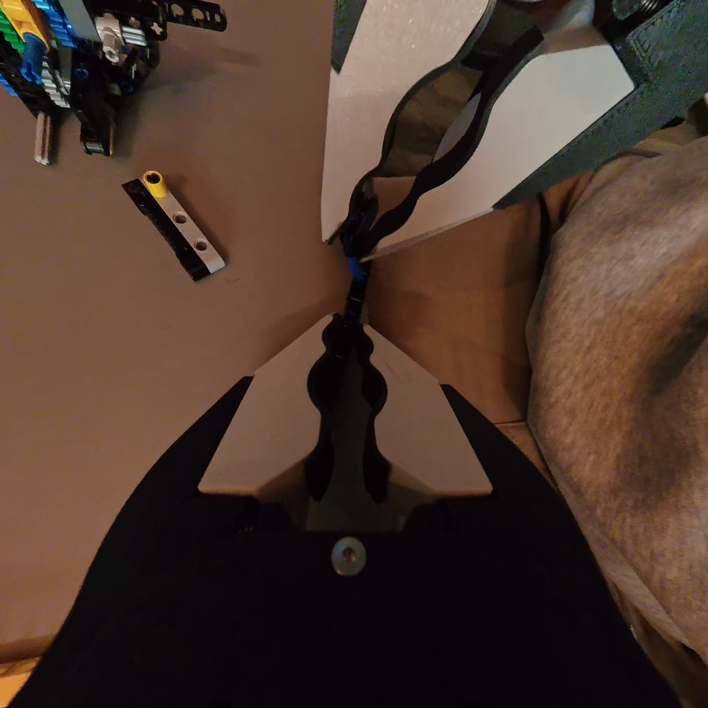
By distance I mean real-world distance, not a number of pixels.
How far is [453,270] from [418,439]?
0.160m

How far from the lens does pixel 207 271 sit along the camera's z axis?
139 millimetres

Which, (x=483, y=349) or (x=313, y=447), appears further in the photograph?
(x=483, y=349)

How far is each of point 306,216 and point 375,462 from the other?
13.9 cm

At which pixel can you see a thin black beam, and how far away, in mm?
(354, 298), 150 mm

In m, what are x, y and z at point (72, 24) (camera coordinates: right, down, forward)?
(-0.107, -0.125, 0.113)

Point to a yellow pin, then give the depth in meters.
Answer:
(156,187), 0.132 meters

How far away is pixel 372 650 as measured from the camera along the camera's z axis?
41 mm

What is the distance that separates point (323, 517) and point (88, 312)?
135 mm

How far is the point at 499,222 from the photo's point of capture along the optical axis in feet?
0.731

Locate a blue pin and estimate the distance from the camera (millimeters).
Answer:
(354, 266), 146 millimeters

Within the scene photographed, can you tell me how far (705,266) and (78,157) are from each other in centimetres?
30.7

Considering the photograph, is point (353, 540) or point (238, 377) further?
point (238, 377)

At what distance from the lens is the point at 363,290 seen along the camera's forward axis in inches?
6.00

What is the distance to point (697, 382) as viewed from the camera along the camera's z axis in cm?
11.9

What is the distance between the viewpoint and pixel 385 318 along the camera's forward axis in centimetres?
17.0

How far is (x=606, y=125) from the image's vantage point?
79mm

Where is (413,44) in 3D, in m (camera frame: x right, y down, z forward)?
(0.015, -0.077, 0.074)

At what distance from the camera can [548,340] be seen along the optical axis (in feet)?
0.516

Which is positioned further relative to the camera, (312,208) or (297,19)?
(297,19)
